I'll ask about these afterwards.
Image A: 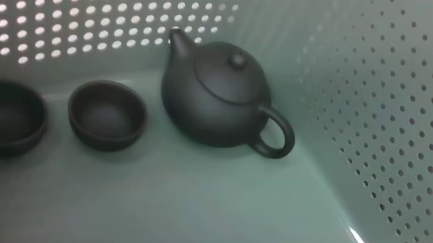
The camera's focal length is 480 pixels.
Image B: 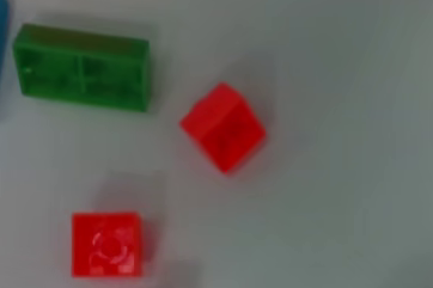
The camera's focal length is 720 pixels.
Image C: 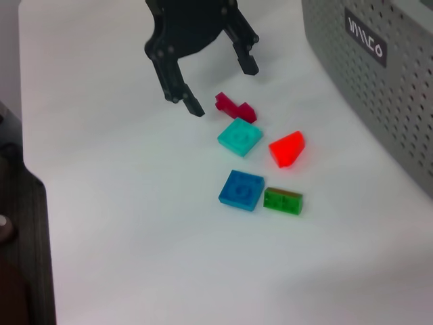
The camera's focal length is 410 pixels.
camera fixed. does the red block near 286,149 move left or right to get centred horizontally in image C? left
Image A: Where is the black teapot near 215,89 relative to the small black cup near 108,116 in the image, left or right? right
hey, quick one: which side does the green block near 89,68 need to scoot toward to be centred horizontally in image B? right
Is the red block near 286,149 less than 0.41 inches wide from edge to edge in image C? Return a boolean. false
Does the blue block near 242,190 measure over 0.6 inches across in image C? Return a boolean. true
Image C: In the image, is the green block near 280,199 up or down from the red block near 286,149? down
